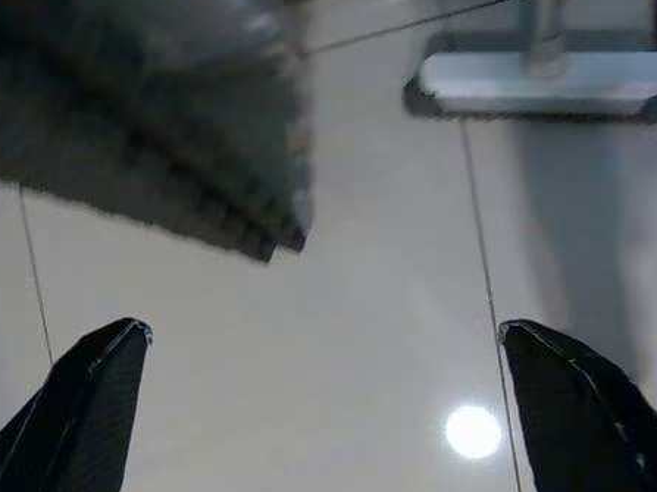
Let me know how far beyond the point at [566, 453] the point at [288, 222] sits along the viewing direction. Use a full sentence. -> The depth of the point at [288, 222] exceeds that of the point at [566, 453] by 553 millimetres.
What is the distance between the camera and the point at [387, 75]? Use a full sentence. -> Measured from the camera, the point at [387, 75] is 693 millimetres away.
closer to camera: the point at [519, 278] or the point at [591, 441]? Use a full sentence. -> Between the point at [591, 441] and the point at [519, 278], the nearer to the camera turns out to be the point at [591, 441].
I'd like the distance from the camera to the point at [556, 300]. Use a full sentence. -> The camera sees the point at [556, 300] at a depth of 661 millimetres.
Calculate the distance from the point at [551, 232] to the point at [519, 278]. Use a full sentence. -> The direct distance between the point at [551, 232] and the point at [519, 278] works out to 59 millimetres.
